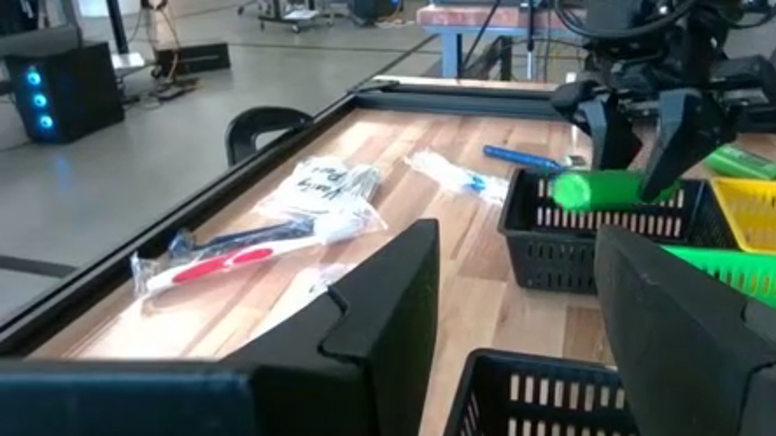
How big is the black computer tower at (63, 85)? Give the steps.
Physical size ≈ 43.2 cm
Opposite edges: (56, 53), (76, 138)
Apparent size = √((76 − 56)² + (138 − 53)²) = 87 px
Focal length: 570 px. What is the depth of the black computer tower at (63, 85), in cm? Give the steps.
Depth = focal length × physical size ÷ apparent size = 570 × 43.2 ÷ 87 = 283.0 cm
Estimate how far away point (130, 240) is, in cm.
43.1
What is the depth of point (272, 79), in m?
3.75
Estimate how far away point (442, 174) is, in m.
0.58
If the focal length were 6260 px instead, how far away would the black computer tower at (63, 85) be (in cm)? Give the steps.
Depth = focal length × physical size ÷ apparent size = 6260 × 43.2 ÷ 87 = 3108.4 cm
